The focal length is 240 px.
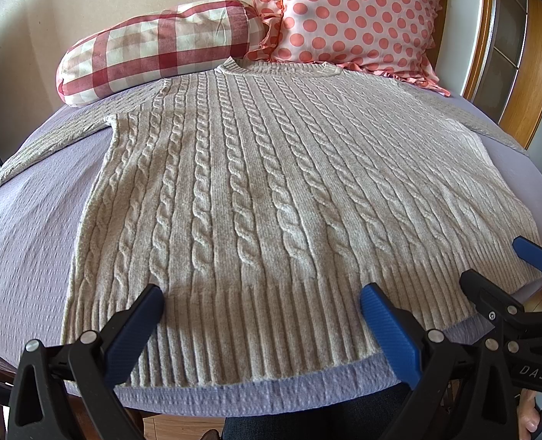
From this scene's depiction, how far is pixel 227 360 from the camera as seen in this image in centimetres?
9.1

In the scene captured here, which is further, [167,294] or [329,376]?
[167,294]

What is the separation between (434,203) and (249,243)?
147 millimetres

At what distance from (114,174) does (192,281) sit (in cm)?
12.2

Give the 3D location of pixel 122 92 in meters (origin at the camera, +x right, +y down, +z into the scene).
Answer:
(-0.276, -0.241, 0.331)

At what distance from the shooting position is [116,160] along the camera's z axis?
178mm

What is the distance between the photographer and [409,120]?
0.257 m

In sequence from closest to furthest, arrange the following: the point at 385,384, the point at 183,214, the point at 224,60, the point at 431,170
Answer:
1. the point at 385,384
2. the point at 183,214
3. the point at 431,170
4. the point at 224,60

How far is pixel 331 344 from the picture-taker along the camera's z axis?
9.6 cm

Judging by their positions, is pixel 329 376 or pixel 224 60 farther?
pixel 224 60

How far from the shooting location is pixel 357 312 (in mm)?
106

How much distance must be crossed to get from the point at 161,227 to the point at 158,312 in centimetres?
5.8

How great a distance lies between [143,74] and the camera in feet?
1.072

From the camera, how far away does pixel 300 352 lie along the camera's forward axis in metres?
0.094

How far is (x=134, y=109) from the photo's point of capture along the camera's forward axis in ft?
0.839

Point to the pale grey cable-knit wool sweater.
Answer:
(264,186)

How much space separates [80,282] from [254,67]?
42.8 centimetres

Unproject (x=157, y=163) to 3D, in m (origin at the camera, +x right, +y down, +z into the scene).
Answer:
(-0.094, -0.047, 0.176)
